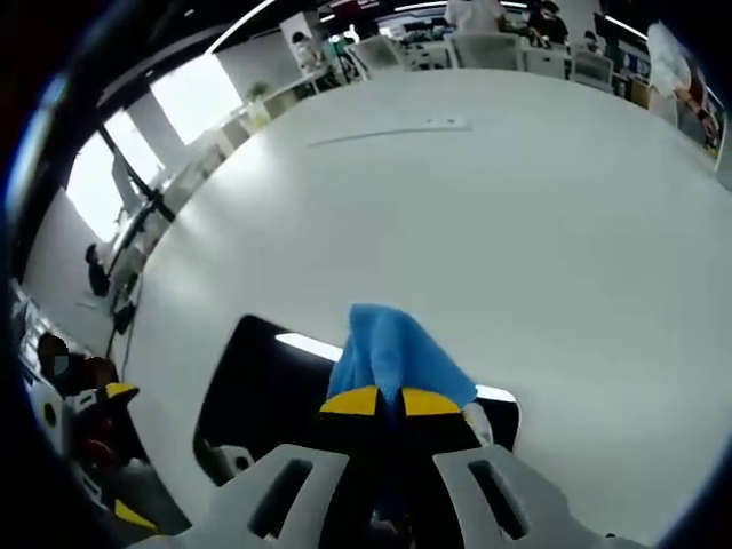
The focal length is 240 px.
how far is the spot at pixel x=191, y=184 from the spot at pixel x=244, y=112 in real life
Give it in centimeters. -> 158.3 centimeters
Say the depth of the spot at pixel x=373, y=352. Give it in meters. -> 0.122 meters
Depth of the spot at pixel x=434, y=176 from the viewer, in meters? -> 0.231 meters
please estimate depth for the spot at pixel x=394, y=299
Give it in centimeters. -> 16.9 centimeters
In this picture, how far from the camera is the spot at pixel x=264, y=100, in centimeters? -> 253.6 centimeters
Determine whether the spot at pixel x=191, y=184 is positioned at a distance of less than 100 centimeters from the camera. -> No
